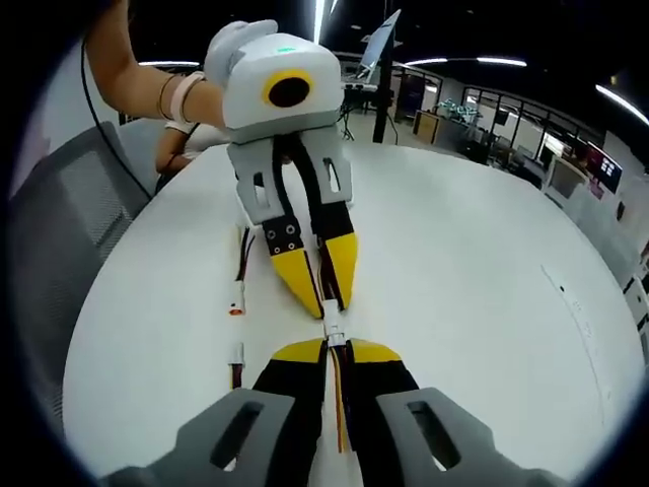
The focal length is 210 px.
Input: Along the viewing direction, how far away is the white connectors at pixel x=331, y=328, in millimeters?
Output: Approx. 130 mm
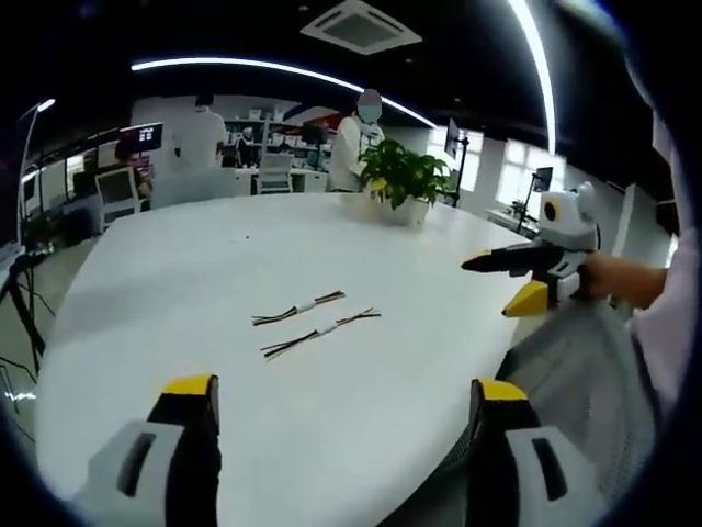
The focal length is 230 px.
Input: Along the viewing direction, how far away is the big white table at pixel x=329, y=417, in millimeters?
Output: Approx. 187 mm
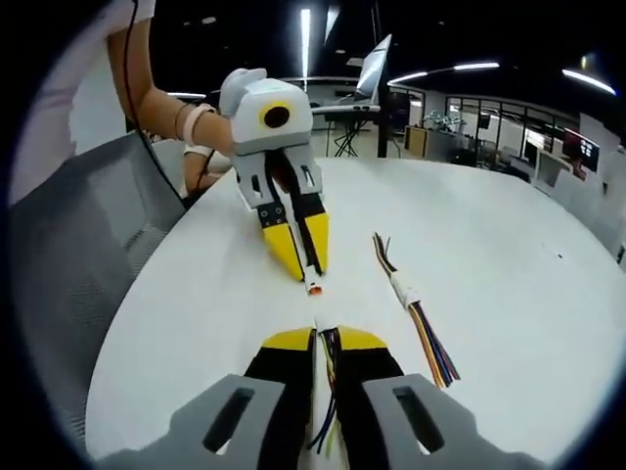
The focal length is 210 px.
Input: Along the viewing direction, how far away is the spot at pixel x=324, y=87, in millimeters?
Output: Approx. 4526 mm
